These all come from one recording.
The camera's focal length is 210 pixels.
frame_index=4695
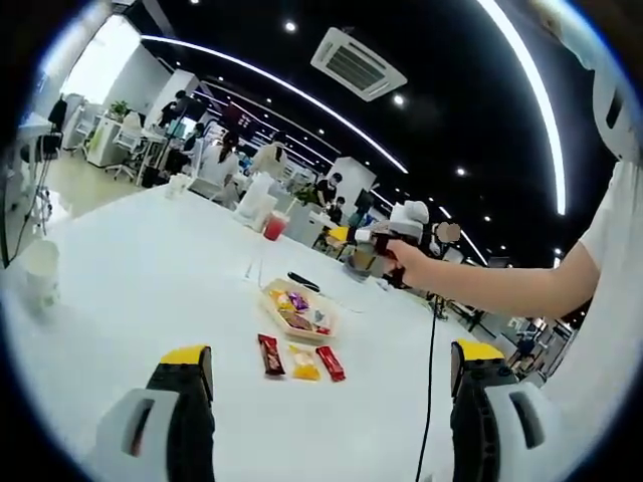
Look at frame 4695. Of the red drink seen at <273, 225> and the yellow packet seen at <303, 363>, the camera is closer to the yellow packet.
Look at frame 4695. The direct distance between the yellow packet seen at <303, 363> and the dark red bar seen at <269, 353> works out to 0.064 meters.
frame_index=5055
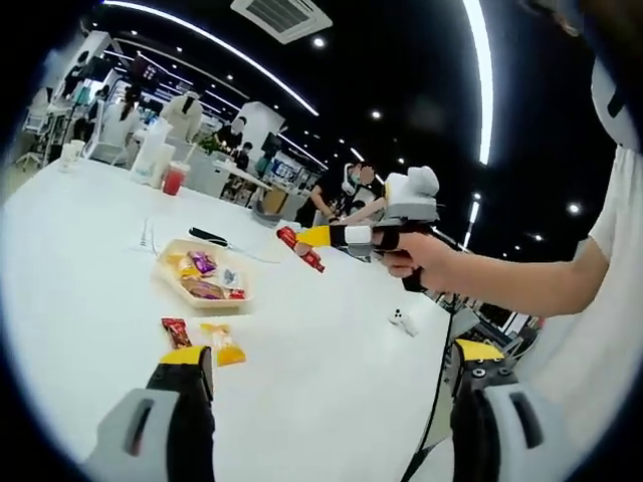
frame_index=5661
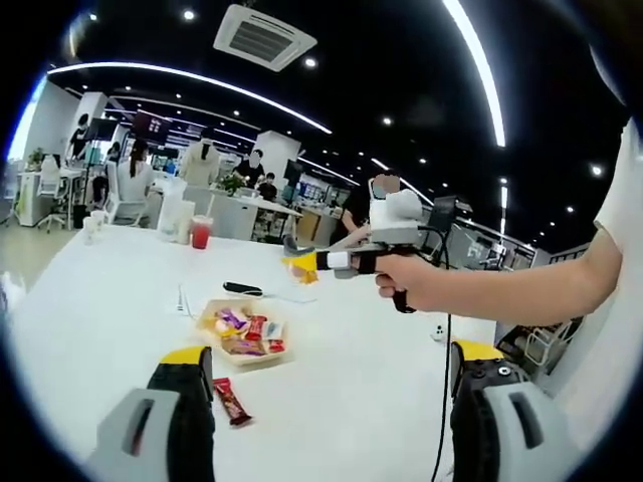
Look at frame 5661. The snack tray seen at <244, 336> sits 0.398 meters from the camera.
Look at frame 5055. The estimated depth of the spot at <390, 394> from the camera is 0.342 meters.
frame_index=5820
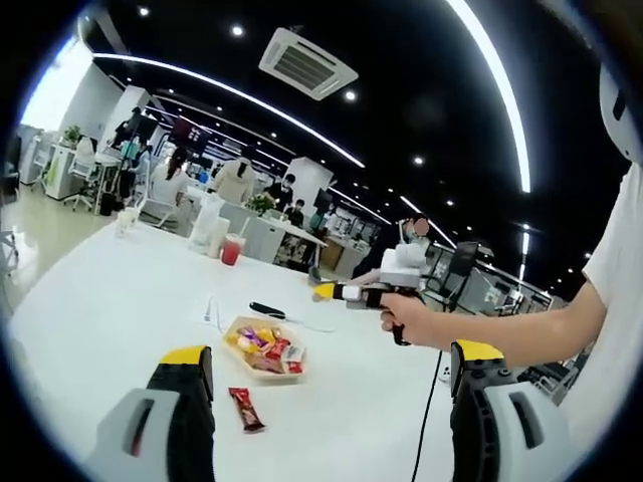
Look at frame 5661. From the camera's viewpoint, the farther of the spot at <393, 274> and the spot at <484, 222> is the spot at <484, 222>.
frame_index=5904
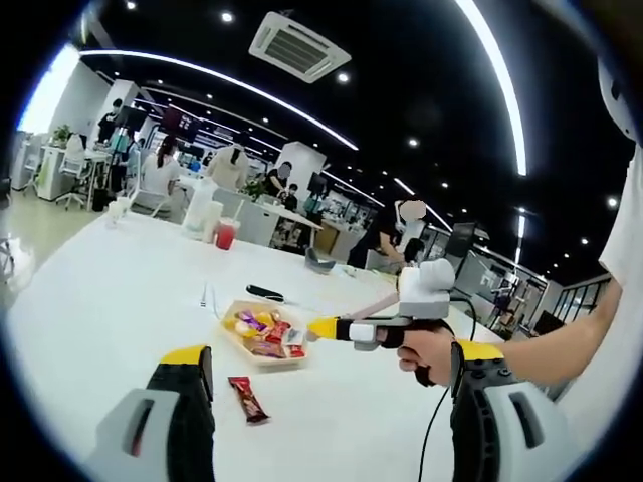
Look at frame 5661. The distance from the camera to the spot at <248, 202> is 2.815 meters.
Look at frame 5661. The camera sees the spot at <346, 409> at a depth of 0.300 meters.
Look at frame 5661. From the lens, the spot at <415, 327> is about 0.704 meters away.
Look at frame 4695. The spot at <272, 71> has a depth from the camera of 2.743 meters.
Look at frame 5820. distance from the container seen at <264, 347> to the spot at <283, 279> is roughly 0.564 meters
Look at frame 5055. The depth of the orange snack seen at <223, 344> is 0.249 meters.
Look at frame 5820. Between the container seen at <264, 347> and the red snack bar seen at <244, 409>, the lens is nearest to the red snack bar.
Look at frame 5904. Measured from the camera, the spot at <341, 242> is 5.035 meters away.
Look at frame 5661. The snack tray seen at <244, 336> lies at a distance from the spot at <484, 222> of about 7.031 meters.
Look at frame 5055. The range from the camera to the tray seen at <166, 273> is 0.289 meters.
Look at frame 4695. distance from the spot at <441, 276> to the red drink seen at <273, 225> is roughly 0.761 meters
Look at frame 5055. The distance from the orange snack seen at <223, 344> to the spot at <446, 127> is 3.661 meters.
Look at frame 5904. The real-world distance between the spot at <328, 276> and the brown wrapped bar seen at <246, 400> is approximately 0.842 meters.
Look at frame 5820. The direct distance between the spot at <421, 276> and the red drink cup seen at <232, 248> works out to 0.748 meters.
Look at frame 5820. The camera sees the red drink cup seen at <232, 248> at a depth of 0.828 meters.
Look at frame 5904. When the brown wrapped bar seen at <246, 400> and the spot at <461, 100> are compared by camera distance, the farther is the spot at <461, 100>.
